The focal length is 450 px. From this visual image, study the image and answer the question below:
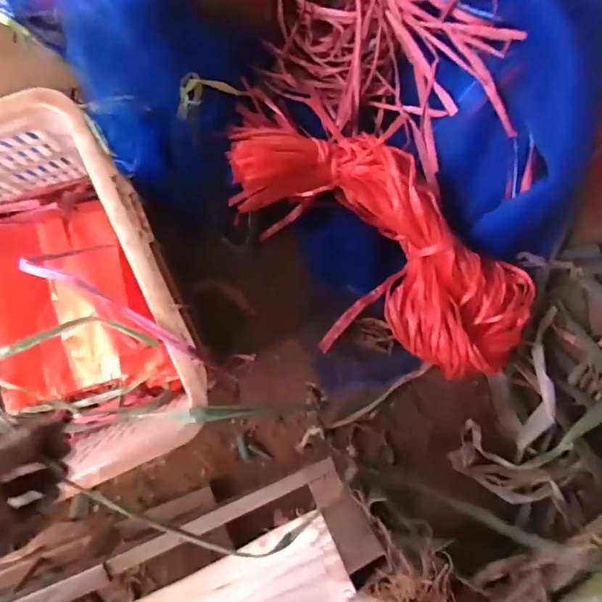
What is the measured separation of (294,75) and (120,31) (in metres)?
0.280

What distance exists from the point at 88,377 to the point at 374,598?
37.9cm

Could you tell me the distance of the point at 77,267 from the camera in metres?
0.541

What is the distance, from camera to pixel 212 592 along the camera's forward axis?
0.494m

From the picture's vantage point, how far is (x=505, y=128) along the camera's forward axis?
2.141 feet

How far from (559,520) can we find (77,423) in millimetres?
785

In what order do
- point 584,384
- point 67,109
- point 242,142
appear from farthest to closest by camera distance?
point 584,384
point 242,142
point 67,109

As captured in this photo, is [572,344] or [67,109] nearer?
[67,109]

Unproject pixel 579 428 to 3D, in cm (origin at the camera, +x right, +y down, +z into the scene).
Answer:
(48.0, 21.9, 76.7)

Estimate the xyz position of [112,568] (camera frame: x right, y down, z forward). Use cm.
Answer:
(-21.6, 30.7, 51.1)

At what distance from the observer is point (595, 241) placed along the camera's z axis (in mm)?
809

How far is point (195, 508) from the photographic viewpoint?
67.0 centimetres

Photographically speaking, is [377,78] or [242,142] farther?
[377,78]

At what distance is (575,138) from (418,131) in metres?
0.303

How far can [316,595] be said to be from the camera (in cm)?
40.2

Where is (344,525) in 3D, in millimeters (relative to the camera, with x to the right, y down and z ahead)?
(45, 231, 458)

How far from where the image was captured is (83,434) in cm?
56.7

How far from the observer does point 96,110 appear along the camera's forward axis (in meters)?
0.569

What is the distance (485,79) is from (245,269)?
0.446m

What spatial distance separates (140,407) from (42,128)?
33.3 cm

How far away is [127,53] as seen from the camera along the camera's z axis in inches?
22.41

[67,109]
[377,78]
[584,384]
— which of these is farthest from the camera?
[584,384]
